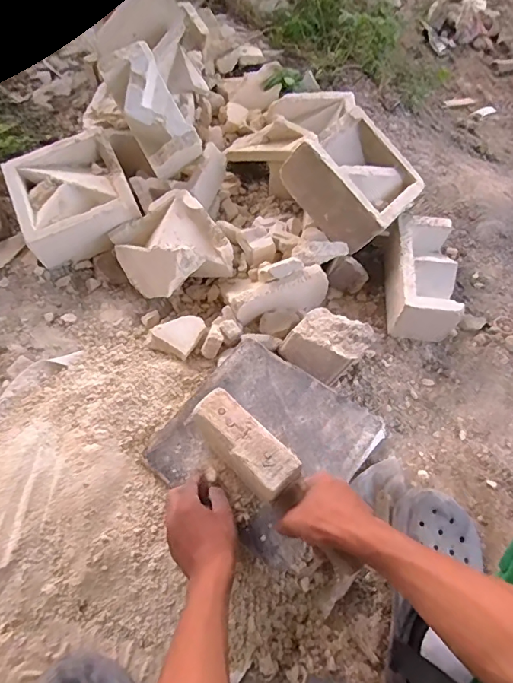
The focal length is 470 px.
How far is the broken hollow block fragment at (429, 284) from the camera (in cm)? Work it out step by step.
Edges: (424, 216), (424, 341)
True size ≈ 22.3 cm
Apparent size = 341 − 216 = 125 px
Depth = focal length × true size ÷ apparent size = 470 × 22.3 ÷ 125 = 83.8 cm
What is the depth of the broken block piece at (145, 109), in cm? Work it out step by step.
Edges: (117, 50), (183, 168)
True size ≈ 24.9 cm
Apparent size = √((183 − 117)² + (168 − 50)²) = 135 px
Depth = focal length × true size ÷ apparent size = 470 × 24.9 ÷ 135 = 86.7 cm
